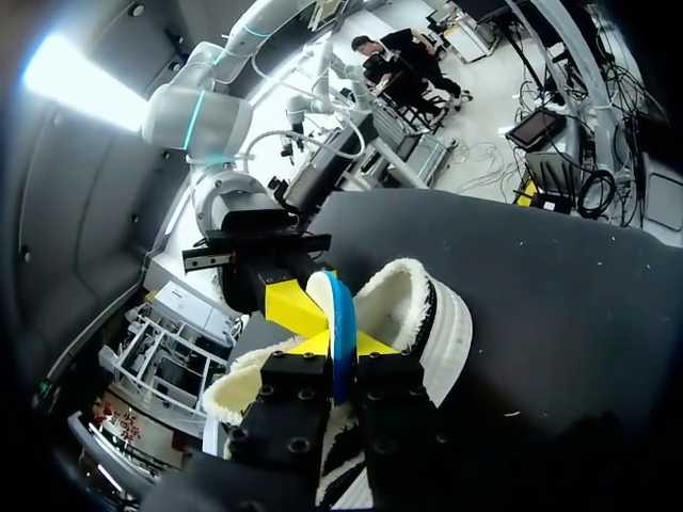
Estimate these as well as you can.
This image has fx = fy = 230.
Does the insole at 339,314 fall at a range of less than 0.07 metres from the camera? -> no
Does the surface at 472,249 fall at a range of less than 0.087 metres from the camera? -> no
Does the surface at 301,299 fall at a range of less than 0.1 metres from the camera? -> no
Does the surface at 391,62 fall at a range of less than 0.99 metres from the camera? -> no
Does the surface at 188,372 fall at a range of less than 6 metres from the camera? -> yes
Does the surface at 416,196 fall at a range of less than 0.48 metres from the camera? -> yes
